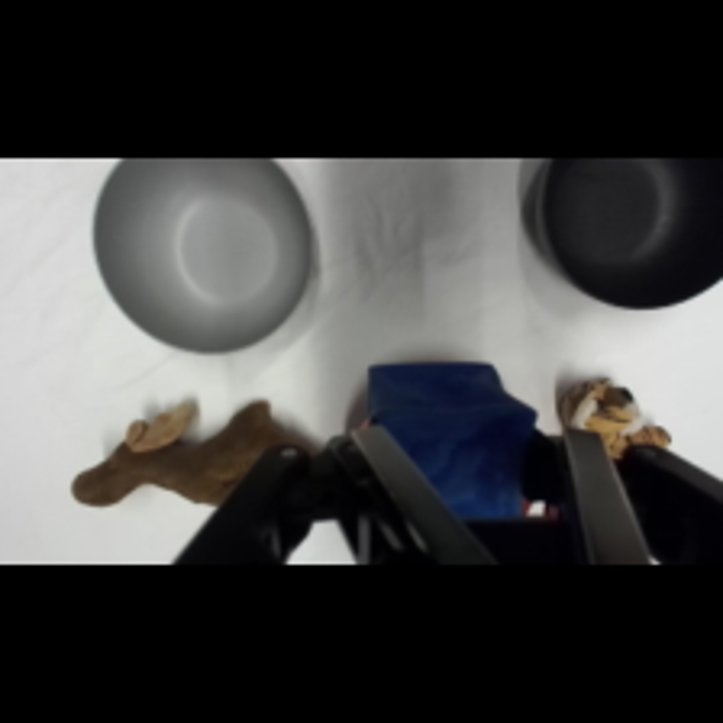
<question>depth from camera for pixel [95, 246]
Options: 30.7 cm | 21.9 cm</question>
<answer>30.7 cm</answer>
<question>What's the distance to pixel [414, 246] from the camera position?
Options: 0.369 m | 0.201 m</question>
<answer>0.369 m</answer>
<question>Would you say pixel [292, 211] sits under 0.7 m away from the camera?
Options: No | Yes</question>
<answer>Yes</answer>
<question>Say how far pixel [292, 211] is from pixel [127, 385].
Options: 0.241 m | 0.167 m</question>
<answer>0.241 m</answer>
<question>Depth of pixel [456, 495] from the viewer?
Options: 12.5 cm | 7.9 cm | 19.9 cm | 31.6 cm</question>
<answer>12.5 cm</answer>
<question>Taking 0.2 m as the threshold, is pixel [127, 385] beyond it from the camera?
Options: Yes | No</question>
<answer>Yes</answer>
